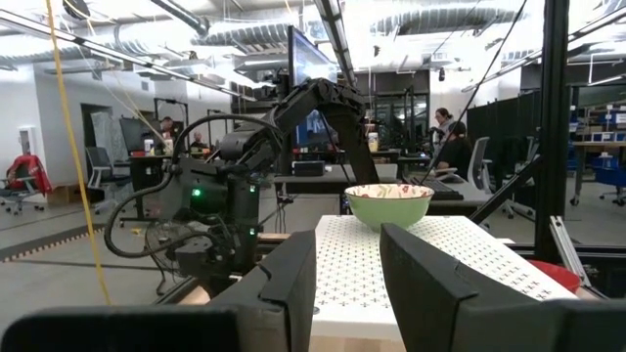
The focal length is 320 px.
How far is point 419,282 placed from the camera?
0.074m

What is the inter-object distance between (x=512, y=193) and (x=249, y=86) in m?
5.580

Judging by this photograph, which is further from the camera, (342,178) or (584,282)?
(342,178)

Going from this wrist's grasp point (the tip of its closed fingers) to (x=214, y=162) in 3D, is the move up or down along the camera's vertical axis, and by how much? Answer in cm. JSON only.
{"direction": "up", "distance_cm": 4.1}

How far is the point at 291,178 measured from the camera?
4.049ft

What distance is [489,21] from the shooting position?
4.226m

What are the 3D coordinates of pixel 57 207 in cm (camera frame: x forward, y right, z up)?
(526.3, -433.8, -47.8)

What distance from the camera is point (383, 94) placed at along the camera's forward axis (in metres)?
5.307

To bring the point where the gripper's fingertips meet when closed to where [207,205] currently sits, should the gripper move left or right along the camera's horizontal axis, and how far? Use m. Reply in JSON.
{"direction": "left", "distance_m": 0.142}

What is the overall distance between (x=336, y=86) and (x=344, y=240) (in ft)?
0.964

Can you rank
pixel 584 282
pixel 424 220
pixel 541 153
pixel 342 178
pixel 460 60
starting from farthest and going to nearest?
pixel 460 60 → pixel 342 178 → pixel 541 153 → pixel 584 282 → pixel 424 220

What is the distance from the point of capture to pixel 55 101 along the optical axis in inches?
220.30

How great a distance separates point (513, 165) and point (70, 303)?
5.084m

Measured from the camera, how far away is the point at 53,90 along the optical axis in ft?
18.359

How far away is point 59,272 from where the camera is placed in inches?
113.20

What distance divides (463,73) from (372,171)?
5504mm

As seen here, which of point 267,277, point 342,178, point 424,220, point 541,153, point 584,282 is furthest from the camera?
point 342,178

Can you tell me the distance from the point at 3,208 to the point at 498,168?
25.365ft

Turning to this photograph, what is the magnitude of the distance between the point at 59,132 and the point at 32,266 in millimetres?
3601

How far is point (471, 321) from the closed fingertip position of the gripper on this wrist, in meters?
0.059

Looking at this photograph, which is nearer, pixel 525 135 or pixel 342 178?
pixel 342 178

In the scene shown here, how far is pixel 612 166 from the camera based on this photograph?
472.0 cm

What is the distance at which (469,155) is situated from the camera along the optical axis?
3.509 metres

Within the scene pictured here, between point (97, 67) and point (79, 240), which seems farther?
point (97, 67)

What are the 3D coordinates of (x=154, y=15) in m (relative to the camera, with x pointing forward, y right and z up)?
(4.635, -2.384, 2.429)

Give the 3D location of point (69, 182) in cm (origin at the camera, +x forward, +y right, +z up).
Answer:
(567.1, -444.1, -5.4)

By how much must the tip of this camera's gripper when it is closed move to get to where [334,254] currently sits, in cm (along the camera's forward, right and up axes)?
(24.2, 1.1, -6.5)
